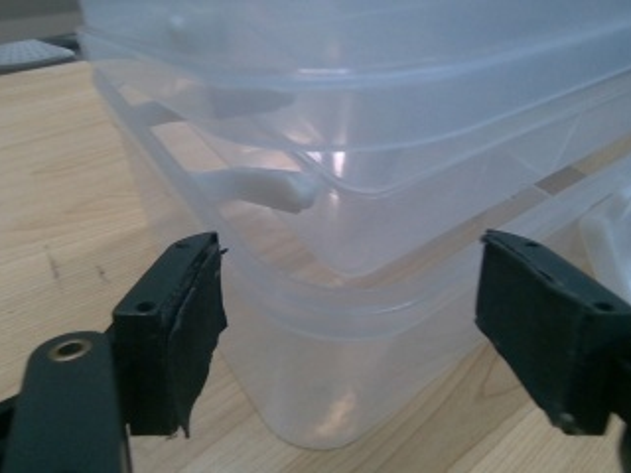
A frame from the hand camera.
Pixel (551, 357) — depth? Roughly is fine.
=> 77mm
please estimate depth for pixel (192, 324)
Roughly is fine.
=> 76mm
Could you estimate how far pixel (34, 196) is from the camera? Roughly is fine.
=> 273mm
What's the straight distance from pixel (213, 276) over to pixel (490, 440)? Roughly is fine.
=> 156mm
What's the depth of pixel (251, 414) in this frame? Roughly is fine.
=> 181mm
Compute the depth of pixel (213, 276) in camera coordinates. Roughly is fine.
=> 89mm
